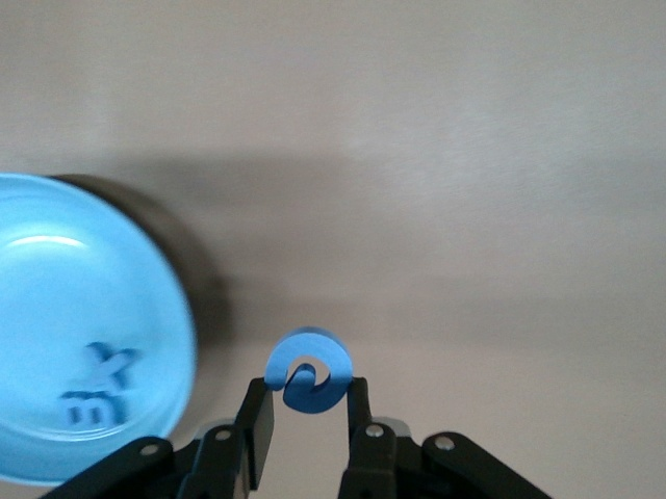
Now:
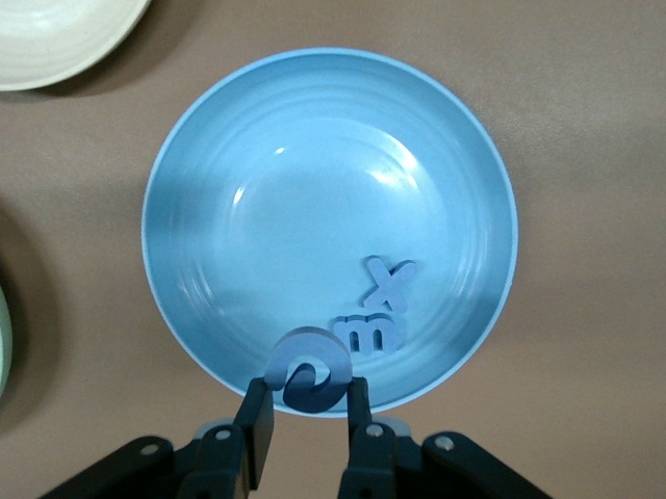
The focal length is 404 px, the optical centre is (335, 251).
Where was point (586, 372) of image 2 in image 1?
[291, 454]
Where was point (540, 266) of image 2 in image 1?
[243, 361]
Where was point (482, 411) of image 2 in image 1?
hidden
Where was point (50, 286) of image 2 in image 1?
out of view
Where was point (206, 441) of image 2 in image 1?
on the gripper
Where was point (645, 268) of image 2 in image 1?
hidden
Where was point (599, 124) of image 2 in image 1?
[285, 245]
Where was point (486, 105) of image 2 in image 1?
[186, 222]
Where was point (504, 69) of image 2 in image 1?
[199, 192]
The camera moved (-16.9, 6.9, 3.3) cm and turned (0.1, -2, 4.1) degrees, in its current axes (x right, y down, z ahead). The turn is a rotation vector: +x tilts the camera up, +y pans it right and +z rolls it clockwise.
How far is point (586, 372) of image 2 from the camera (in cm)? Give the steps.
In image 1: (291, 454)
Lens distortion: small
Without the rotation = (291, 454) rotated by (-0.1, 2, -4.1) degrees = (320, 456)
Disparity in x = 320 - 586 = -266 px
Pixels from centre = 320 - 335 = -15 px
Depth = (focal length · move right - pixels from centre · move ahead) / disparity = (404 · (-16.9) - (-15) · 3.3) / (-266) = (-6827.6 - (-49.5)) / (-266) = -6778.1 / (-266) = 25.5 cm
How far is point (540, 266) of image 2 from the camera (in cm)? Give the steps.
In image 1: (243, 361)
Lens distortion: small
Without the rotation = (243, 361) rotated by (-0.1, 2, -4.1) degrees = (266, 367)
Disparity in x = 266 - 540 = -274 px
Pixels from centre = 266 - 335 = -69 px
Depth = (focal length · move right - pixels from centre · move ahead) / disparity = (404 · (-16.9) - (-69) · 3.3) / (-274) = (-6827.6 - (-227.7)) / (-274) = -6599.9 / (-274) = 24.1 cm
